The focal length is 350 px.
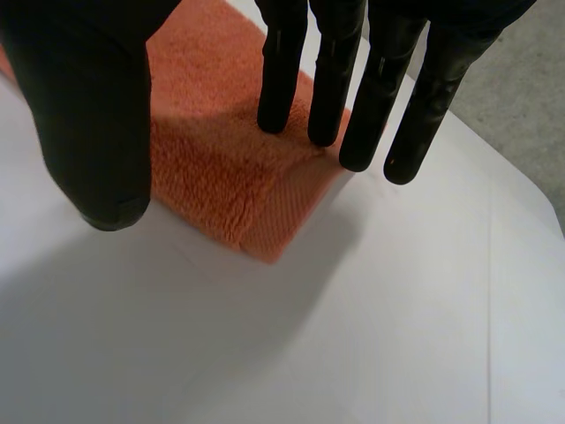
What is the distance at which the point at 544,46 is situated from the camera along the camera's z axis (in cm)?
46.8

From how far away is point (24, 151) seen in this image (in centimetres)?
12.4

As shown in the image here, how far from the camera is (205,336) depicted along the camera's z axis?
0.376ft

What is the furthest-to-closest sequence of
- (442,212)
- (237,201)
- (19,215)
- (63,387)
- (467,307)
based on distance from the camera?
(442,212) → (467,307) → (237,201) → (19,215) → (63,387)

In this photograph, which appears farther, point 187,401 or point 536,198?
point 536,198

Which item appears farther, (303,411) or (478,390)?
(478,390)

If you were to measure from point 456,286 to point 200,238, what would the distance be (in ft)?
0.536

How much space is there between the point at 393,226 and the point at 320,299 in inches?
3.67

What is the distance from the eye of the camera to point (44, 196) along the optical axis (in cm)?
11.8

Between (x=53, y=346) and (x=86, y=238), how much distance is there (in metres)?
0.036

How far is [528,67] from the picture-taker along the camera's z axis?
0.485 meters

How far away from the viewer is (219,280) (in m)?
0.132

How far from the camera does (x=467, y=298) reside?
211 millimetres

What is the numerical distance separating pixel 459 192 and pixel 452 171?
0.039m

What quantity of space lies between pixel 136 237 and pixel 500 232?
31.4 cm

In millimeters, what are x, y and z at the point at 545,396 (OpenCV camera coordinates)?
(144, 102, 188)

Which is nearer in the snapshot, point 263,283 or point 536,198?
point 263,283

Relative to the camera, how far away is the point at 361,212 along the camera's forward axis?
0.213 meters

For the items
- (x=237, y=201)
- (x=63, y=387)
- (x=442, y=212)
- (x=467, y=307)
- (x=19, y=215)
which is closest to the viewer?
(x=63, y=387)

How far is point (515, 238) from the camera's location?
32.2 cm

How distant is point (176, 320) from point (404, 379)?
9.8 cm

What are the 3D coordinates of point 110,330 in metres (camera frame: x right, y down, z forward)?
(-0.050, 0.036, 0.102)

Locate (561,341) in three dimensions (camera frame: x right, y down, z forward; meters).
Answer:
(0.197, 0.092, 0.240)
